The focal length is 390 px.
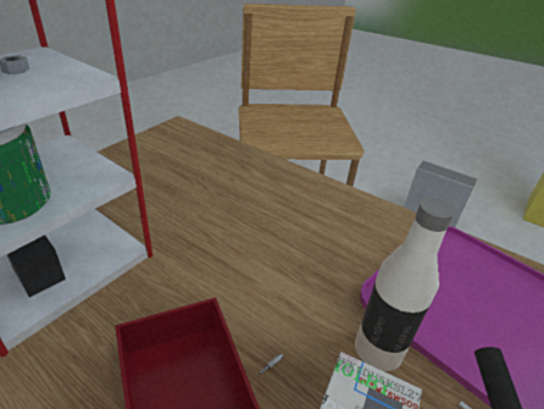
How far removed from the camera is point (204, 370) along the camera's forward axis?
46.4 cm

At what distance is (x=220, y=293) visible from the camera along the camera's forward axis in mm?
560

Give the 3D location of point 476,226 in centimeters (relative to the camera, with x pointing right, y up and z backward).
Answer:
(92.6, -9.9, -183.9)

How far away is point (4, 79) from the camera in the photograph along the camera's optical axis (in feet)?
1.340

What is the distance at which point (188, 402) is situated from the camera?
0.434 m

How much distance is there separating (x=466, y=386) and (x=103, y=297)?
1.568 feet

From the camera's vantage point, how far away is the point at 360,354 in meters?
0.499

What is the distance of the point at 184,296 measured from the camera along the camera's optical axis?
0.551 m

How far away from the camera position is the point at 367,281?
586mm

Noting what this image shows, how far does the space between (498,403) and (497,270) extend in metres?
0.356

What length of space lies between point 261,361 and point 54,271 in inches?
12.00

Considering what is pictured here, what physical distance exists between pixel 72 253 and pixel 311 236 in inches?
15.17

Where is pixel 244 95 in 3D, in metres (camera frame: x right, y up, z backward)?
(-0.116, 0.451, -1.592)

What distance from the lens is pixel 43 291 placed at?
51.8 centimetres
